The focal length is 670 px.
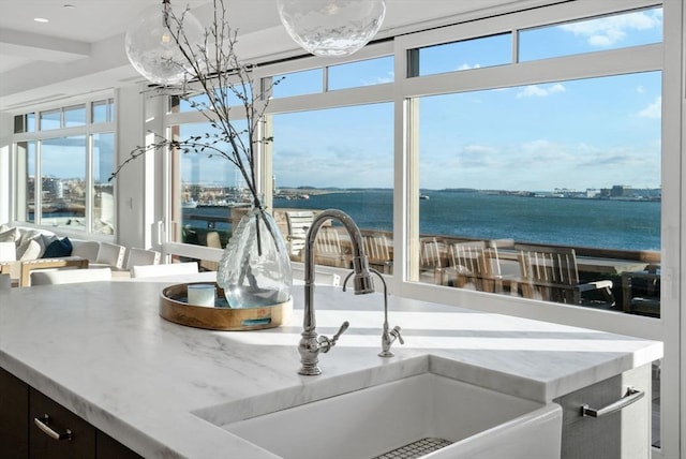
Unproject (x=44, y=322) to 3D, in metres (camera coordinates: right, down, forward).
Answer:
(-0.93, 0.29, 2.09)

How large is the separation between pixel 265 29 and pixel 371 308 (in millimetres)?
2839

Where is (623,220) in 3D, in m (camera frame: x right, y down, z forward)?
(1.44, -0.05, 3.44)

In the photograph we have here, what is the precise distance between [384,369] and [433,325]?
20.2 inches

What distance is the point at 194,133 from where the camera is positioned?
6.88 m

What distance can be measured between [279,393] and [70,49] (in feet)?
19.9

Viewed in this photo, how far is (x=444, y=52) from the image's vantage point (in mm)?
4336

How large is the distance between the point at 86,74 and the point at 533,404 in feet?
21.1

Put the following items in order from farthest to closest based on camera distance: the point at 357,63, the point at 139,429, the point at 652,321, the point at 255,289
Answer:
the point at 357,63, the point at 652,321, the point at 255,289, the point at 139,429

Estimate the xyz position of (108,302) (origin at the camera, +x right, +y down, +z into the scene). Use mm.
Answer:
(-857, 269, 2447)

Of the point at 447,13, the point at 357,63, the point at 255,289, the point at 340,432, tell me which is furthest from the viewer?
the point at 357,63

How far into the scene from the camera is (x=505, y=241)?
4.07 metres

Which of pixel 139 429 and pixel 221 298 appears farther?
pixel 221 298

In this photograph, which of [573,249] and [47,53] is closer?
[573,249]

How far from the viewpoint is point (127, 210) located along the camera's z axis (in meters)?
7.63

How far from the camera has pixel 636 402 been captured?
1799mm

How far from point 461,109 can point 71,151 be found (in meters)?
6.57

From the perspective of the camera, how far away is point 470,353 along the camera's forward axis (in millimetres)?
1746

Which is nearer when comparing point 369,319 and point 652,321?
point 369,319

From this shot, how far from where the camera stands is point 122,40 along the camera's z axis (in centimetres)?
617

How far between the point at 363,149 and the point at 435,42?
1.01 meters

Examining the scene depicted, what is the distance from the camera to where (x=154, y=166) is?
7.38 m

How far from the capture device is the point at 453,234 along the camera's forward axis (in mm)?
4379
